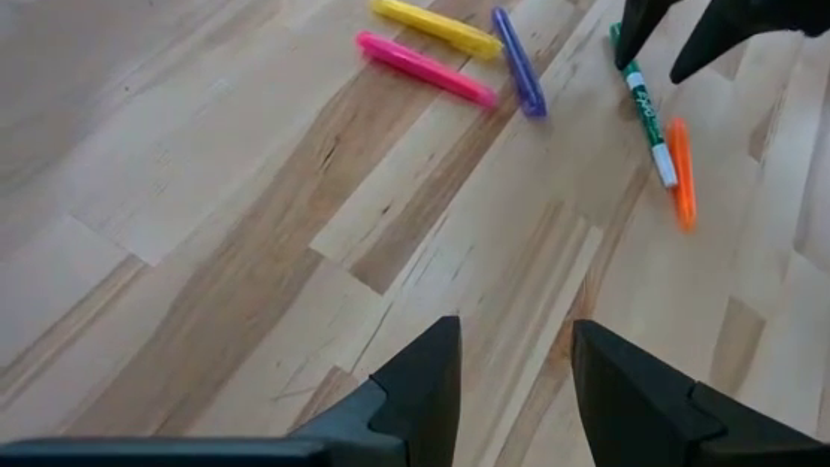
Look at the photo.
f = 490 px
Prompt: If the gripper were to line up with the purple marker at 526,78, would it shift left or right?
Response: right

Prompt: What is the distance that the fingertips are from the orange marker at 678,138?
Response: 28.6 centimeters

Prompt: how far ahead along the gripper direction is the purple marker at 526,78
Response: 23.9 centimeters

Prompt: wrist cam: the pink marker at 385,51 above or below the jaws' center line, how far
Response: up by 7.4 centimeters

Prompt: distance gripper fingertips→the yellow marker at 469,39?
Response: 25.7 centimeters

